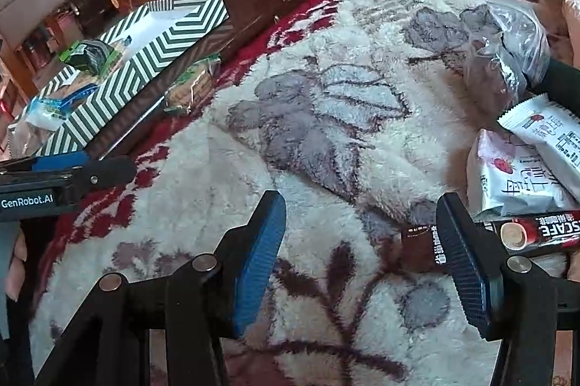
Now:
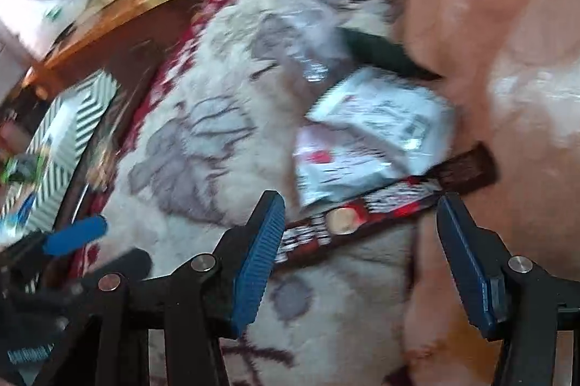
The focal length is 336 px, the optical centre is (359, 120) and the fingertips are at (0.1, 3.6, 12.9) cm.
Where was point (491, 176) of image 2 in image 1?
out of view
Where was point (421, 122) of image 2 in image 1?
out of view
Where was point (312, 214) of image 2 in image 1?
[482, 221]
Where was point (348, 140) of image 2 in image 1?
[526, 157]
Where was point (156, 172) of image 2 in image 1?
[275, 118]
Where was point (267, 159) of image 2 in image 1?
[423, 149]
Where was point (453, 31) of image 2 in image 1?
out of view
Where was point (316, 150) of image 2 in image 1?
[496, 157]
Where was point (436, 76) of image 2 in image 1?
out of view
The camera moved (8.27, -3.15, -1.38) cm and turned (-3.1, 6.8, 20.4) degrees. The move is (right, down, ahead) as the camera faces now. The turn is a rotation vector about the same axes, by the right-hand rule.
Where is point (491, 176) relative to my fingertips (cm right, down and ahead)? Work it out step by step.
Same point in image 1: out of view, so can't triangulate
Estimated depth ≈ 17.5 cm
Right of the camera ≈ 7.3 cm
Down from the camera ≈ 3.1 cm
From the fingertips = (right, down, depth) − fingertips = (7.3, 3.1, 17.5) − (0.1, 3.6, 12.9) = (7.2, -0.5, 4.6) cm
Would closing now pinch that exact spot? no
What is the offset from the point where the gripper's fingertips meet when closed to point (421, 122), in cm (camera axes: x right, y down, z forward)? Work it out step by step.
Same point in image 1: out of view, so can't triangulate
Estimated depth ≈ 18.8 cm
Right of the camera = (x − centre x) × depth ÷ focal length = (421 − 359) × 18.8 ÷ 336 = 3.5 cm
Down from the camera = (y − centre y) × depth ÷ focal length = (122 − 120) × 18.8 ÷ 336 = 0.1 cm
From the fingertips = (right, down, depth) − fingertips = (3.5, 0.1, 18.8) − (0.1, 3.6, 12.9) = (3.4, -3.5, 5.9) cm
Would closing now pinch that exact spot? no
